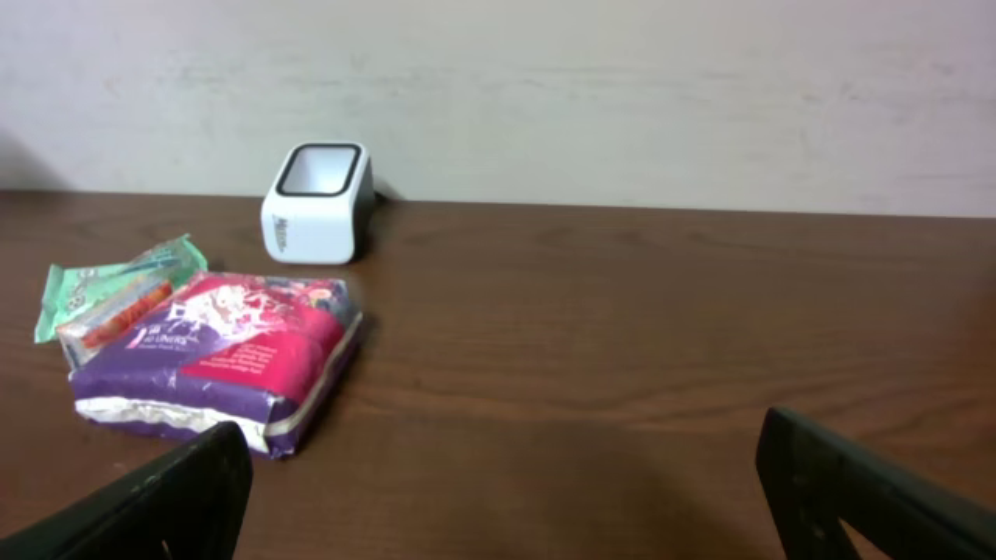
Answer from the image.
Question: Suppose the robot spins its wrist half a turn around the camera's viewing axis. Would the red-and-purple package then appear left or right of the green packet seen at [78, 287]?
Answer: left

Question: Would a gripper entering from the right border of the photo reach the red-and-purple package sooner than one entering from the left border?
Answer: no

